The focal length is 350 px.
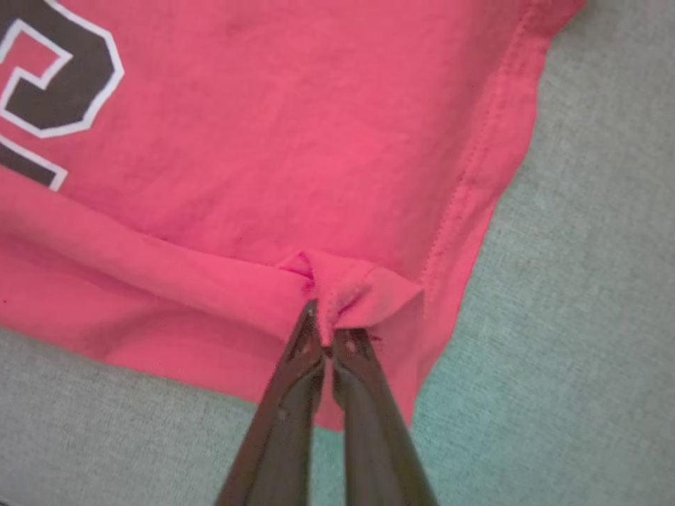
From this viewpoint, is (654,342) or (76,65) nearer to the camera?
(76,65)

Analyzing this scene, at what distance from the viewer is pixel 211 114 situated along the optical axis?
0.120 metres

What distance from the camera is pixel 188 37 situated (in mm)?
119

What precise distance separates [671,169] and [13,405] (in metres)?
0.273

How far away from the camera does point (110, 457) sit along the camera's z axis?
12.1 centimetres

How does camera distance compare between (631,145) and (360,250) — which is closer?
(360,250)

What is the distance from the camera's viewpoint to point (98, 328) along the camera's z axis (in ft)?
0.371

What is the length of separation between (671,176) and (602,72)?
1.95 inches

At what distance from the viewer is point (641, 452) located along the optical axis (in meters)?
0.132

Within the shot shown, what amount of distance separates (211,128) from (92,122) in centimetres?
3.9

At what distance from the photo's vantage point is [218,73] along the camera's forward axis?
12.0 cm

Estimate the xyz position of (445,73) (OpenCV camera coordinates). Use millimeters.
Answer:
(36, -60, 121)

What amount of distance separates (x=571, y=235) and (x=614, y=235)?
0.018m

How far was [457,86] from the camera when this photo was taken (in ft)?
0.404

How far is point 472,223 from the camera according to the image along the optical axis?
0.414 feet

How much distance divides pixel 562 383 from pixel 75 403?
0.183 meters

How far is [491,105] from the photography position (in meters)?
0.129

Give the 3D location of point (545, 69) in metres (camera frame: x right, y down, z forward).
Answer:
(0.079, -0.069, 0.138)

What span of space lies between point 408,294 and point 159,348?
8.9 centimetres

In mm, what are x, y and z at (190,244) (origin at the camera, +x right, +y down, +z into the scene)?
(-50, -3, 117)
